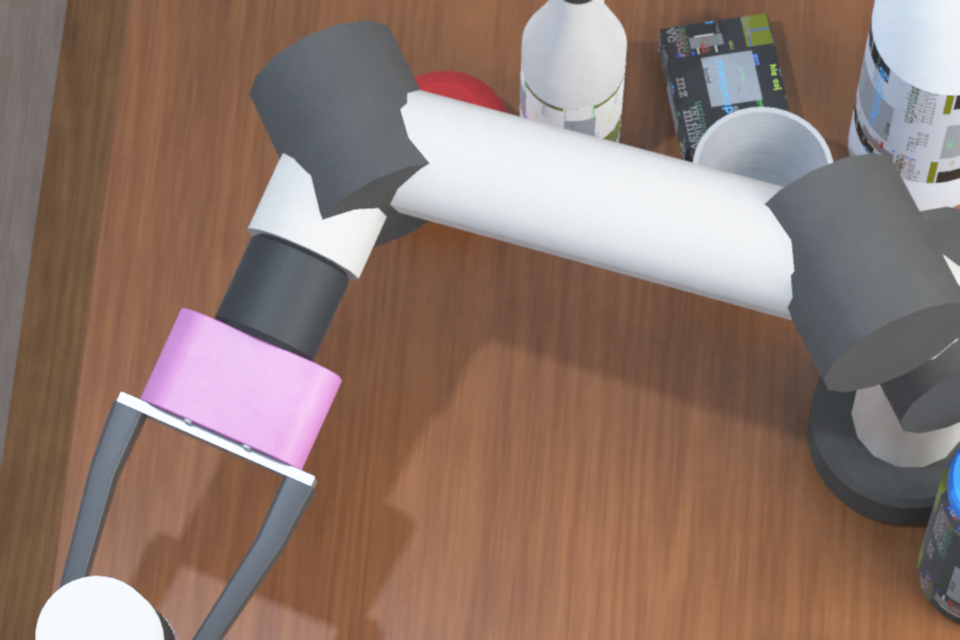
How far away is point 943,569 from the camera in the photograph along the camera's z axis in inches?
90.33

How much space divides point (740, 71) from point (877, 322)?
0.419m

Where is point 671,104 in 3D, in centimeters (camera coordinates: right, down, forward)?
(11.6, -13.0, 247.6)

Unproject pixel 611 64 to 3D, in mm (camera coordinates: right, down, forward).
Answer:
(75, -145, 2330)

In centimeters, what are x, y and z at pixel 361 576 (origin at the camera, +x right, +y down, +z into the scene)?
(-6.8, 14.8, 236.1)

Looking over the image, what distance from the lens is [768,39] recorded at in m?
2.471

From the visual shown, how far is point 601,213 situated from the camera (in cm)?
213.4

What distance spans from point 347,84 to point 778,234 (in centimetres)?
24.5

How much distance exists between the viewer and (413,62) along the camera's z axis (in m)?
2.494

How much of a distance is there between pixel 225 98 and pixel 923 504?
19.40 inches

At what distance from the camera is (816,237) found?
209.7cm

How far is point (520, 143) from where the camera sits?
84.74 inches

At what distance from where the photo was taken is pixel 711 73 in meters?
2.462

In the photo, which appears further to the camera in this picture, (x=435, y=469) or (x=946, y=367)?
(x=435, y=469)

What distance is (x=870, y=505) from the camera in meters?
2.356

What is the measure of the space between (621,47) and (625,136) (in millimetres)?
146

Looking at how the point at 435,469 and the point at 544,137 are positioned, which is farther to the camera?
the point at 435,469

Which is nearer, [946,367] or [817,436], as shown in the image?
[946,367]

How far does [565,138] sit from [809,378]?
12.71 inches

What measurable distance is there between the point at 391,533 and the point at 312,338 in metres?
0.231

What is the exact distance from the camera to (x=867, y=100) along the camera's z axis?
7.818 ft
